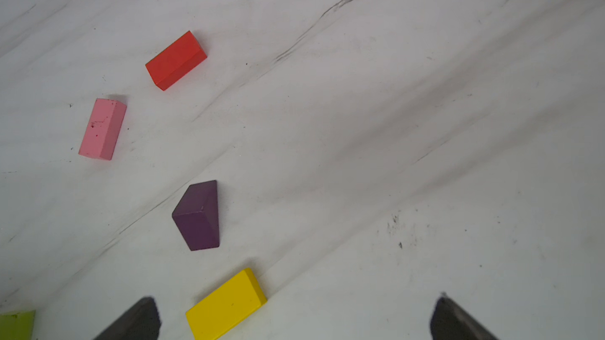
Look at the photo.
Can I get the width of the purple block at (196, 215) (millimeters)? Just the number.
38
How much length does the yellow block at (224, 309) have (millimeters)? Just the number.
64
